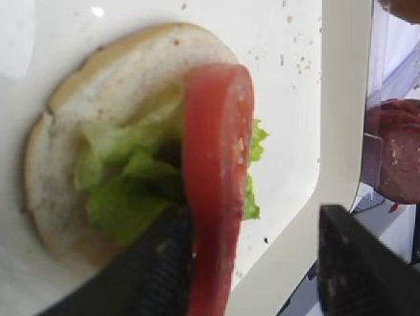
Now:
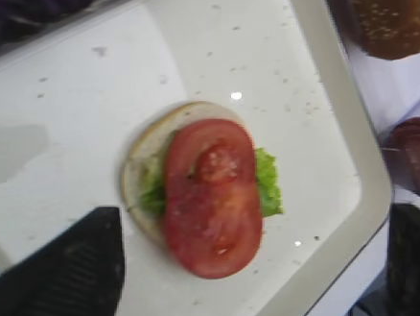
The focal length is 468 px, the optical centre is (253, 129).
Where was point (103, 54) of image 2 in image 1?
out of view
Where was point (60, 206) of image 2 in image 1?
out of view
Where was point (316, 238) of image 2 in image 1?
[265, 241]
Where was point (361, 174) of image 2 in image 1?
[327, 160]
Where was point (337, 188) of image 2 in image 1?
[300, 176]
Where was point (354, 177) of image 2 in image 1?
[317, 162]
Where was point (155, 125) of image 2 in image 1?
[113, 53]
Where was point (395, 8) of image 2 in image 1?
out of view
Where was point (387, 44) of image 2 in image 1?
out of view
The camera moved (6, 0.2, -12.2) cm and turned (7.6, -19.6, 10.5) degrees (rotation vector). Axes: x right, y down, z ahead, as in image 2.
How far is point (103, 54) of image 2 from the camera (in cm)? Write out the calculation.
Same point in image 1: out of view, so can't triangulate
Depth ~ 24.8 cm
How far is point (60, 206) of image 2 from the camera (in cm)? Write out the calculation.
Same point in image 1: out of view, so can't triangulate
Depth ~ 23.9 cm
